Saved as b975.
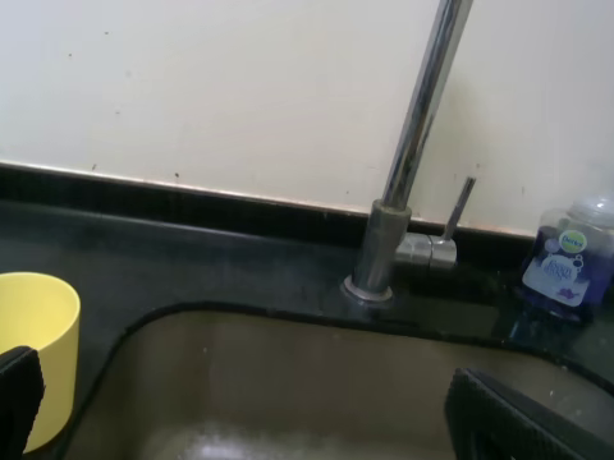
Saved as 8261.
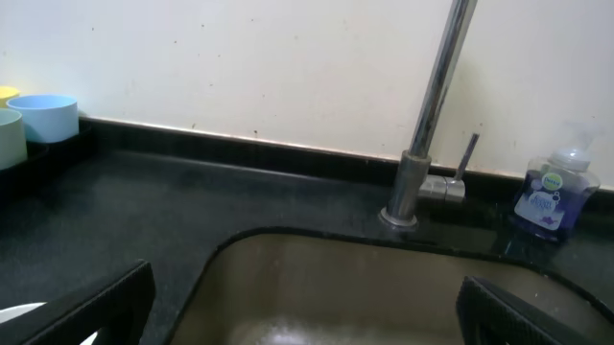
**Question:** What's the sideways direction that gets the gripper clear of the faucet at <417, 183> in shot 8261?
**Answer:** left

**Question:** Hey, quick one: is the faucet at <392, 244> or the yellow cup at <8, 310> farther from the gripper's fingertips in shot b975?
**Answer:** faucet

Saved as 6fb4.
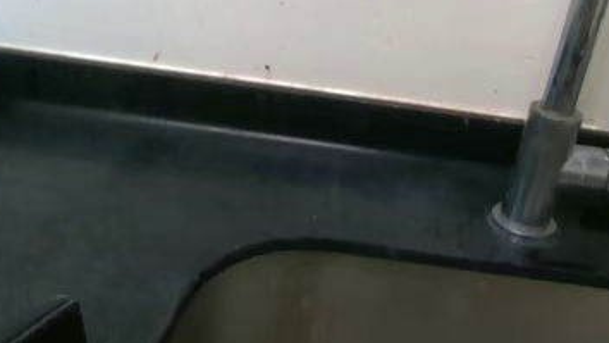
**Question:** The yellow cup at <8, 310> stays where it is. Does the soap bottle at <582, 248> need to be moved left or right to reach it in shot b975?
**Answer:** left

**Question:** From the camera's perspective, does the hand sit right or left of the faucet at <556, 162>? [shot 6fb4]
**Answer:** left

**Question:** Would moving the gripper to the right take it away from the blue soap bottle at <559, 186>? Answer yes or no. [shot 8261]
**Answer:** no

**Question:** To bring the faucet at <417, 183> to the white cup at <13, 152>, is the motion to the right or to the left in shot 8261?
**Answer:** left

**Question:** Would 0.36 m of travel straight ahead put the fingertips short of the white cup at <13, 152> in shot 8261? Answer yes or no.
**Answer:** no

